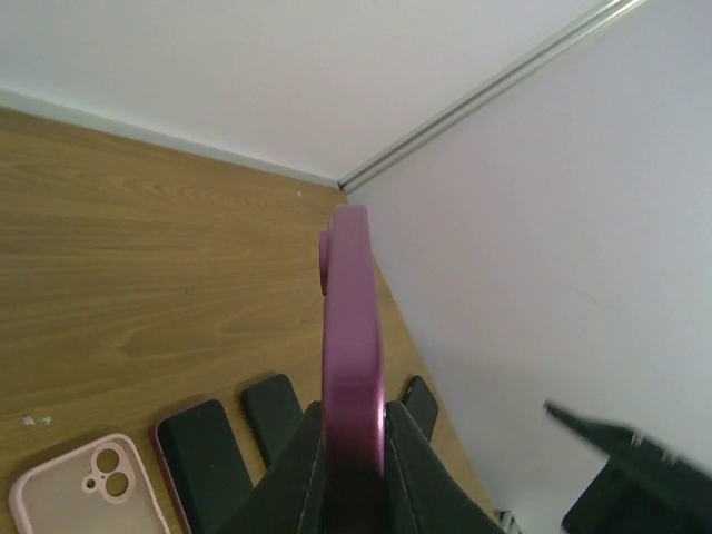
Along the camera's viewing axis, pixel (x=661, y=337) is 70.5 centimetres out.
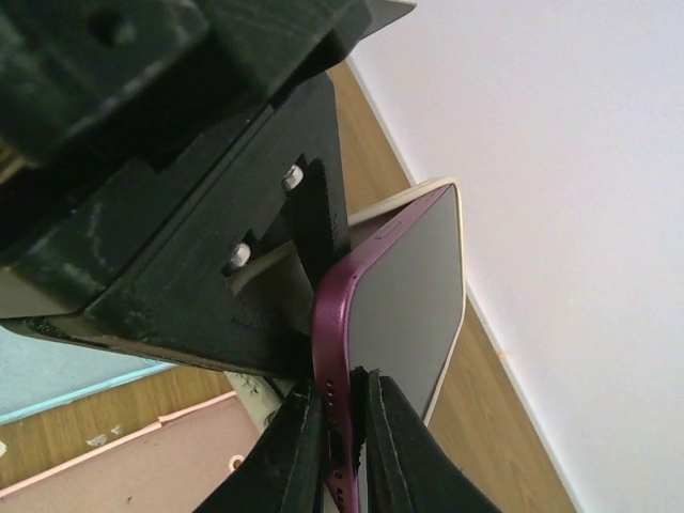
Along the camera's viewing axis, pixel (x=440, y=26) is 49.6 centimetres out.
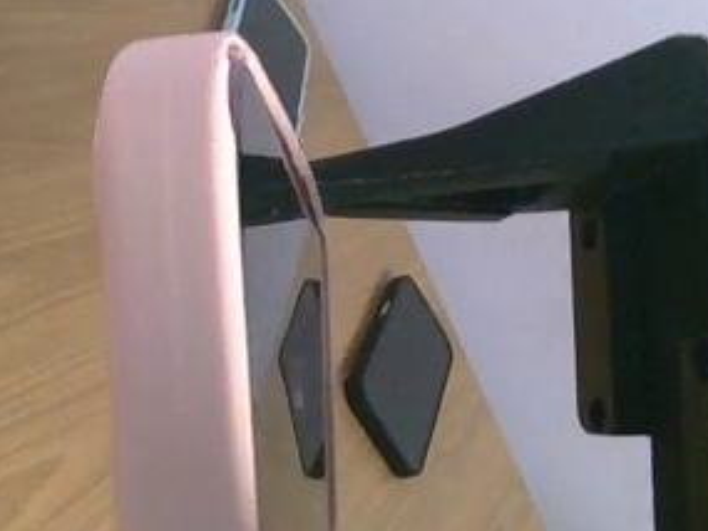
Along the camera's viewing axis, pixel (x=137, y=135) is 8.5 centimetres out.
